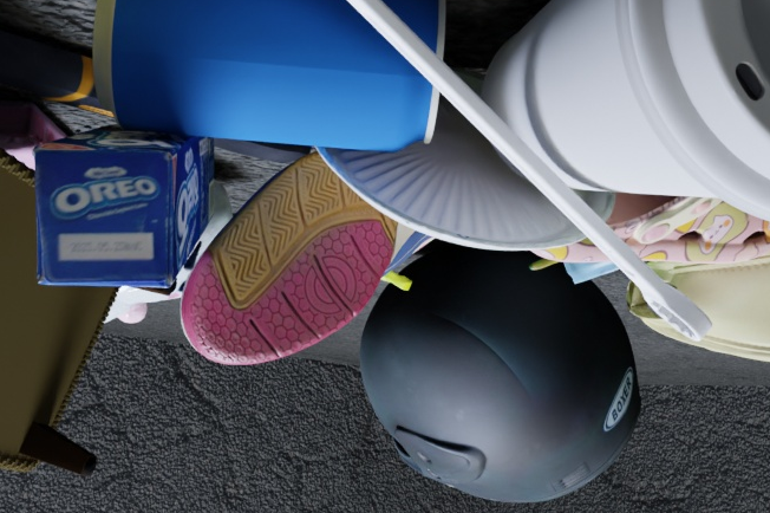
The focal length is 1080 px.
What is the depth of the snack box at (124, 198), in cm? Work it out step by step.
Edge pixels: (36, 207), (209, 207)
Actual size ≈ 8.4 cm
Size in the image = 209 − 36 = 173 px
Depth = focal length × actual size ÷ size in the image = 1080 × 8.4 ÷ 173 = 52.4 cm
